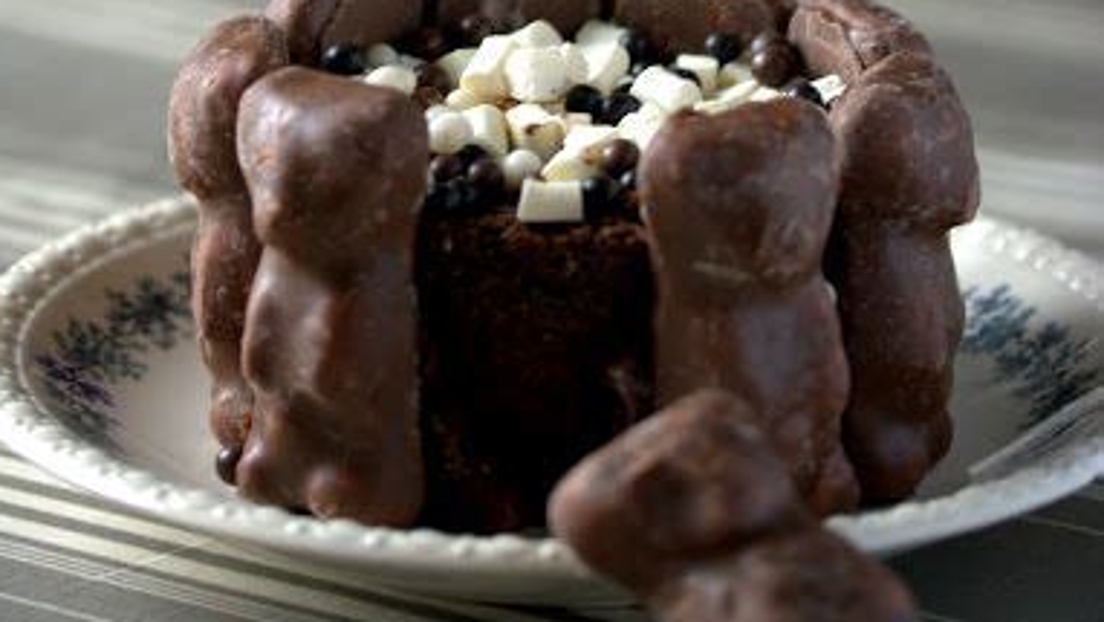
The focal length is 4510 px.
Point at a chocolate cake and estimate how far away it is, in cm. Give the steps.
Position in the image: (565, 229)
Edge pixels: (195, 241), (969, 212)
Size in the image = sqrt((969 - 195)^2 + (241 - 212)^2) = 775 px
Real size ≈ 9.3 cm
Depth = focal length * real size / size in the image = 4510 * 9.3 / 775 = 54.1 cm
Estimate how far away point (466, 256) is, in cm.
53.7
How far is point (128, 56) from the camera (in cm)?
75.8
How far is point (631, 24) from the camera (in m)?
0.579
